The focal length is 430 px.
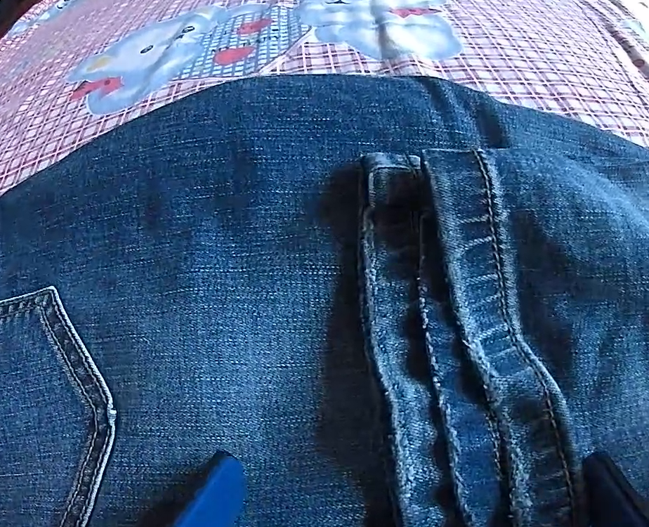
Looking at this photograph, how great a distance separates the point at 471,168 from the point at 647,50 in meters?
0.332

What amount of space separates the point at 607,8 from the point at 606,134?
34.5 centimetres

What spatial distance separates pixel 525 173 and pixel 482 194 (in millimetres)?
16

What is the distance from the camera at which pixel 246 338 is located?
0.413ft

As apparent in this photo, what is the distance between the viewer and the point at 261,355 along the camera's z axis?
0.124m

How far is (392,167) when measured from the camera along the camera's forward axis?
0.434 ft

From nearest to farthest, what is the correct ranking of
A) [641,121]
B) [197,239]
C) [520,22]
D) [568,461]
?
[568,461], [197,239], [641,121], [520,22]

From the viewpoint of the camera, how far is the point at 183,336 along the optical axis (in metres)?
0.127

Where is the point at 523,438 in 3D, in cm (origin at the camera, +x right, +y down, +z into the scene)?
(5.0, 4.4, 9.5)

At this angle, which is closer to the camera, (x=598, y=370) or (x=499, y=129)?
(x=598, y=370)

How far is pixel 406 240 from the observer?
0.422 feet

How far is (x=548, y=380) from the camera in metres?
0.101

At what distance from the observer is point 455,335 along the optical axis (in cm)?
11.3

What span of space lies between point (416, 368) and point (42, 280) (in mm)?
144

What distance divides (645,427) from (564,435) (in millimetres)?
36

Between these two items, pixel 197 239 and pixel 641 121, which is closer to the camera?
pixel 197 239

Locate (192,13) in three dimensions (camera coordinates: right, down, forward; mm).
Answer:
(-123, -220, 321)

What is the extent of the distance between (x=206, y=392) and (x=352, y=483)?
0.049m

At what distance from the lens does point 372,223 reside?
13.2 cm

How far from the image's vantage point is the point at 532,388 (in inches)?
3.96

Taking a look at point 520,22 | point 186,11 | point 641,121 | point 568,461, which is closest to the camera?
point 568,461

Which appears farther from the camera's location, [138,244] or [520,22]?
[520,22]

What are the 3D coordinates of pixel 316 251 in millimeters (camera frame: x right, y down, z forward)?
(-3, -4, 136)
